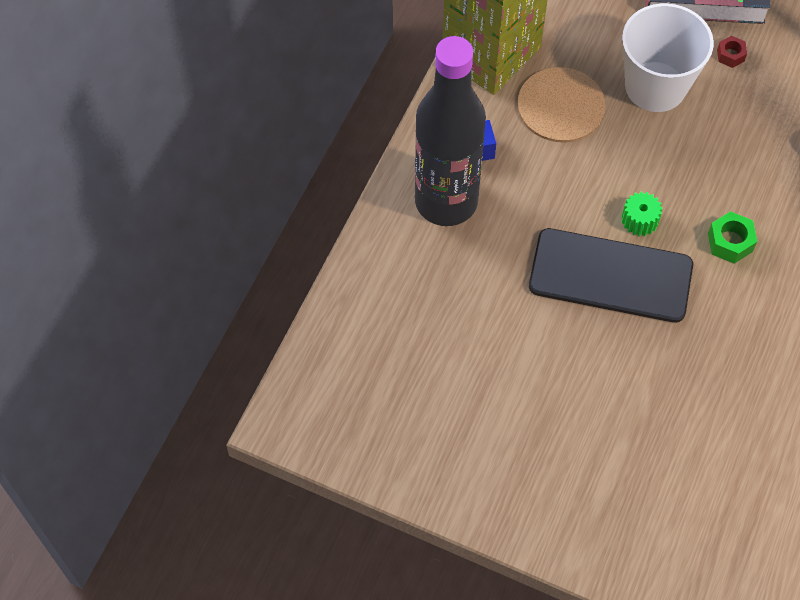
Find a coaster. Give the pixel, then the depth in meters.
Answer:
(561,104), 1.444 meters

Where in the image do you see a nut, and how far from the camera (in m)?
[735, 46], 1.472 m

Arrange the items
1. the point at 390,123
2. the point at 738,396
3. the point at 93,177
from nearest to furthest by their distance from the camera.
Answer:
the point at 738,396, the point at 93,177, the point at 390,123

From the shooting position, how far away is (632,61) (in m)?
1.380

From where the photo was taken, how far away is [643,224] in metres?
1.361

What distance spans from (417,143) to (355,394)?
8.93 inches

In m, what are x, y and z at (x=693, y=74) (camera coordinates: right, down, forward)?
(0.272, -0.209, 1.380)

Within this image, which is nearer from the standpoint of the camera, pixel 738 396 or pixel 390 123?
pixel 738 396

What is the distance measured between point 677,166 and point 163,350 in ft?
3.028

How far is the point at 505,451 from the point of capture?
128.6 centimetres

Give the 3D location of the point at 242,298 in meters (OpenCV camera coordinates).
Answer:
(-0.249, -0.002, 2.355)

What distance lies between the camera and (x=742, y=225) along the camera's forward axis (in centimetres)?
136.7

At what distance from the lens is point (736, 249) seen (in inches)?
53.25

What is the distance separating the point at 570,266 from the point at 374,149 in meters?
1.172

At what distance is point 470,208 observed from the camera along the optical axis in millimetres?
1376

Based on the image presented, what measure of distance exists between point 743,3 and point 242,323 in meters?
1.104

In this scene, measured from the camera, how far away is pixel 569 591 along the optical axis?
4.038 ft

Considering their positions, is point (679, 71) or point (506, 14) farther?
point (679, 71)

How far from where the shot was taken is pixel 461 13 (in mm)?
1384
